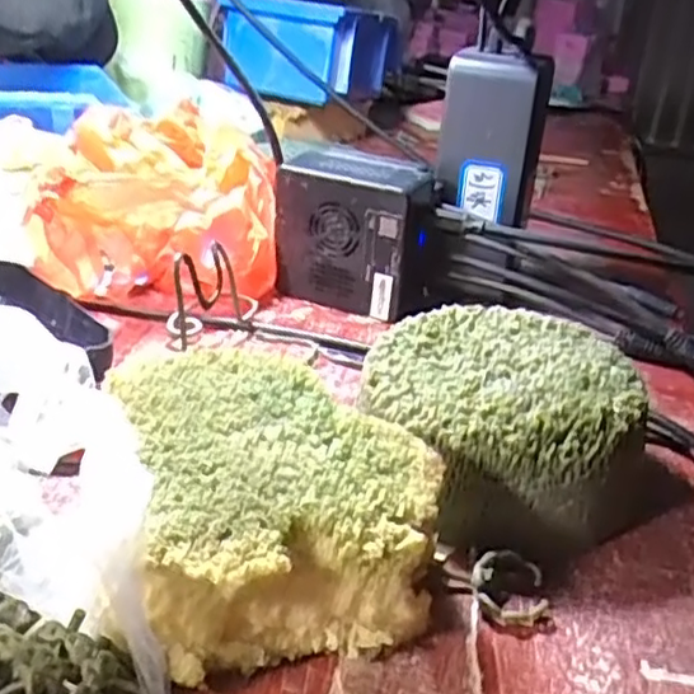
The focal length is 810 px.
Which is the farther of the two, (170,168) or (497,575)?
(170,168)

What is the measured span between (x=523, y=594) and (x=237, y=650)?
94 mm

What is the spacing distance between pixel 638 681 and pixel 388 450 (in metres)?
0.096

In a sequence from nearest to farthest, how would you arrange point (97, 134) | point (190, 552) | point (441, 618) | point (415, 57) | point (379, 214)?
point (190, 552)
point (441, 618)
point (379, 214)
point (97, 134)
point (415, 57)

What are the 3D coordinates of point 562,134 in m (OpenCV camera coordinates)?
(0.249, -0.246, 0.929)

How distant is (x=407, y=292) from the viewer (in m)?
0.467

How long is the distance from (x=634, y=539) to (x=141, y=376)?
0.589 feet

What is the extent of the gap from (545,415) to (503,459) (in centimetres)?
2.2

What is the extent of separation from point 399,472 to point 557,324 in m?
0.123

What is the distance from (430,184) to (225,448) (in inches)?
8.82

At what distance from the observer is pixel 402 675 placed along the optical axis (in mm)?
225

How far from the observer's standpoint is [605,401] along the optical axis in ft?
0.915

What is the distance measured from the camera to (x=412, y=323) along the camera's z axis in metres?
0.328

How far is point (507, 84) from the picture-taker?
41.5 centimetres

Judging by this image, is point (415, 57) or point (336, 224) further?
point (415, 57)

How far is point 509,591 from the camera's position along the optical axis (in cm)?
25.6

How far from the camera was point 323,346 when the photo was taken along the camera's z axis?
1.305ft

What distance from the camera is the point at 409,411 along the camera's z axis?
0.904 feet

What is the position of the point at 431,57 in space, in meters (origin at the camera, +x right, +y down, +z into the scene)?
(0.118, -0.405, 1.129)

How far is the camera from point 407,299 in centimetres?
47.1

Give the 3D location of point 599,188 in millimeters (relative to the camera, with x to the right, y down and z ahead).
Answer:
(221, -138, 704)

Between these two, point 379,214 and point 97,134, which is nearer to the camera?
point 379,214

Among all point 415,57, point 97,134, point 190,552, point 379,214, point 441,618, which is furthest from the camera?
point 415,57
